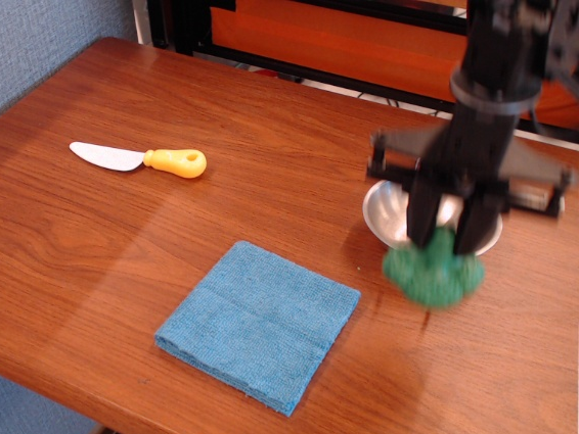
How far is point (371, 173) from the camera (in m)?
0.345
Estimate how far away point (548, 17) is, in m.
0.256
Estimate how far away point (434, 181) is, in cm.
33.3
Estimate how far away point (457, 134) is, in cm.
29.9
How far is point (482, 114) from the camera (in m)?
0.287
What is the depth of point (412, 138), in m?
0.328
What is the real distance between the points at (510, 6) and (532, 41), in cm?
2.2
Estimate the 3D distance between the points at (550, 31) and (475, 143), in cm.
6.7
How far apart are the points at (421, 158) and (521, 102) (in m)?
0.058
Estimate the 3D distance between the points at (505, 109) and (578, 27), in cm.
4.1
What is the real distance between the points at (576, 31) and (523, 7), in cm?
2.4
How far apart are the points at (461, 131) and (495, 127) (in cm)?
1.5
